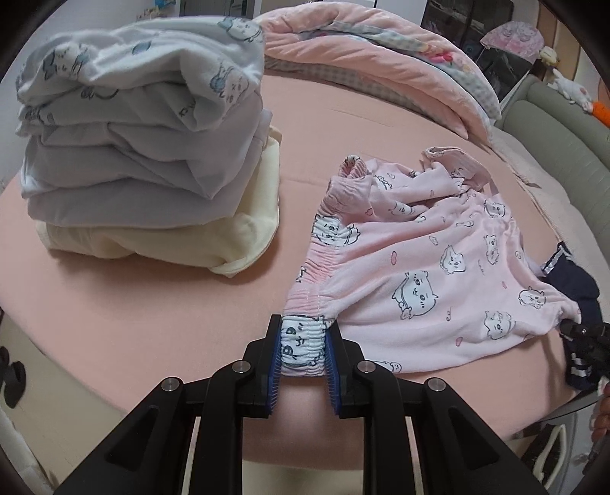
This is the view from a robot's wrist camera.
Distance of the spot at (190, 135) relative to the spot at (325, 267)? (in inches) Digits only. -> 4.6
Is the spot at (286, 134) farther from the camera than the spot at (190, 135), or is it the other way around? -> spot at (286, 134)
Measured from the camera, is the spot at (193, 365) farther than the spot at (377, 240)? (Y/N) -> N.
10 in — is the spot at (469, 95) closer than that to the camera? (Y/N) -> N.
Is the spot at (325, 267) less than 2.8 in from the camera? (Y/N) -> N.
